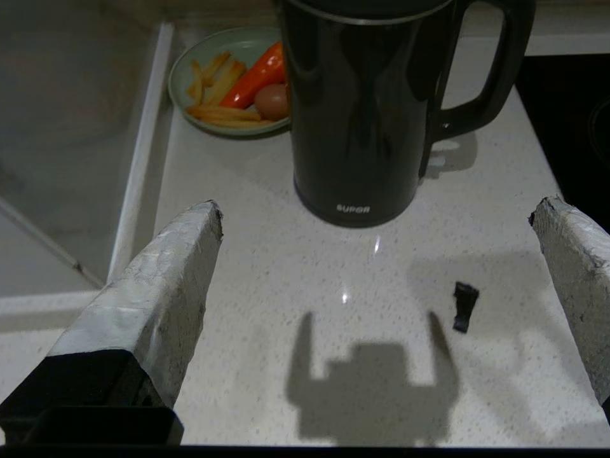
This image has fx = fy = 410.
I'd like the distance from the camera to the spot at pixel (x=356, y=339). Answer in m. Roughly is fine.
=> Maybe 0.38 metres.
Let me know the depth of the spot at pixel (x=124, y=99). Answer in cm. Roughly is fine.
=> Around 46 centimetres.
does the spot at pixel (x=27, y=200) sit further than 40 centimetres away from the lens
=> No.
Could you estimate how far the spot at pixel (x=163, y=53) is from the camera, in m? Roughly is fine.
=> 0.55 metres.
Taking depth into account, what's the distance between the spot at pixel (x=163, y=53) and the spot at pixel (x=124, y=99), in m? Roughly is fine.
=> I'd say 0.12 metres.
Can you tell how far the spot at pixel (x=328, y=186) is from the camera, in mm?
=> Somewhere near 392 millimetres.
